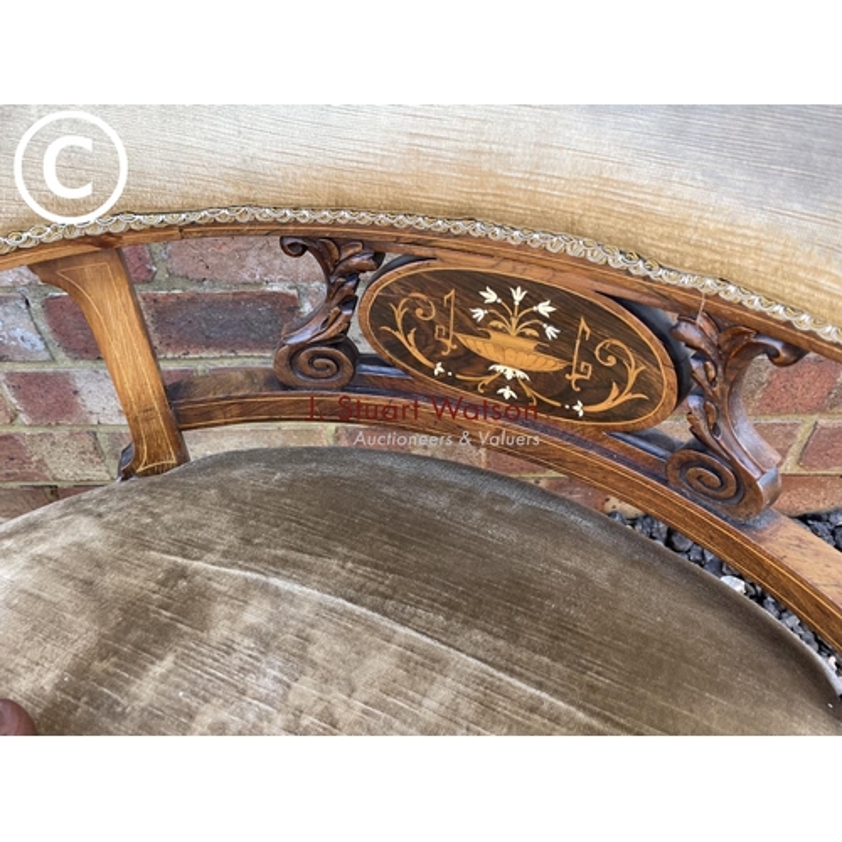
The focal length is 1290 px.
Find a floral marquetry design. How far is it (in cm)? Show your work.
Pixel: (522, 346)
Endpoints: (364, 302), (674, 386)
Size in the image = √((674 − 364)² + (386 − 302)²) = 321 px
True size ≈ 26.8 cm
Distance from the camera = focal length × true size ÷ size in the image = 1290 × 26.8 ÷ 321 = 107.7 cm
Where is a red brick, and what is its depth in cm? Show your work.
Pixel: (218, 322)
Endpoints: (150, 324), (295, 317)
Size in the image = √((295 − 150)² + (324 − 317)²) = 145 px
True size ≈ 18.7 cm
Distance from the camera = focal length × true size ÷ size in the image = 1290 × 18.7 ÷ 145 = 166.4 cm
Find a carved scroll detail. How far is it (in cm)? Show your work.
Pixel: (724, 420)
Endpoints: (723, 324), (731, 516)
Size in the image = √((731 − 723)² + (516 − 324)²) = 192 px
True size ≈ 15.7 cm
Distance from the camera = focal length × true size ÷ size in the image = 1290 × 15.7 ÷ 192 = 105.5 cm
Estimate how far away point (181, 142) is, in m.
0.993
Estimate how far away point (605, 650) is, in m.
1.064
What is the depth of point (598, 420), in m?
1.112
